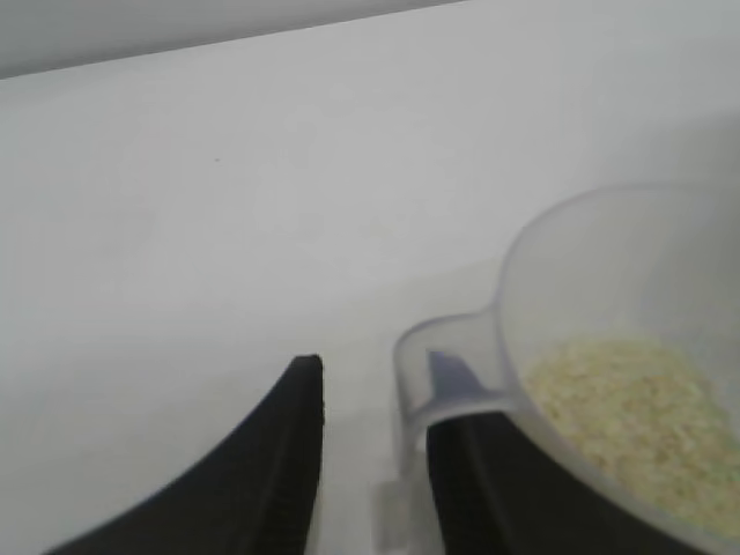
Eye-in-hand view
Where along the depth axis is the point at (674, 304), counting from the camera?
197 mm
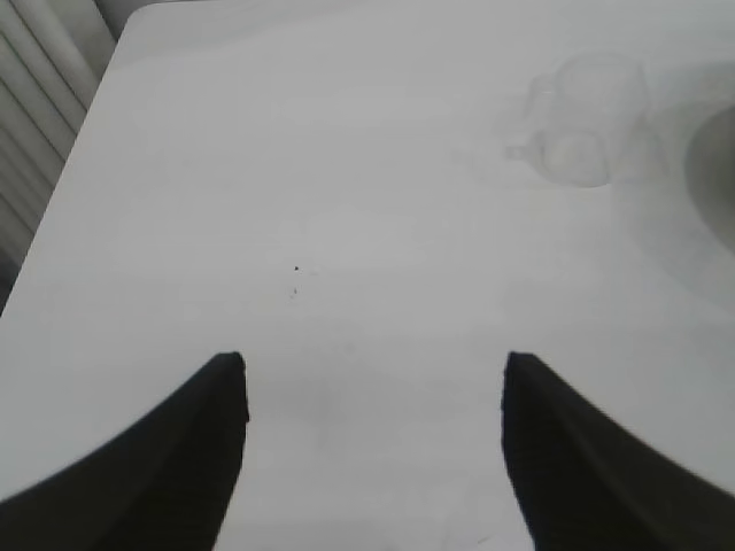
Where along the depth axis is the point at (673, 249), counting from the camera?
411 mm
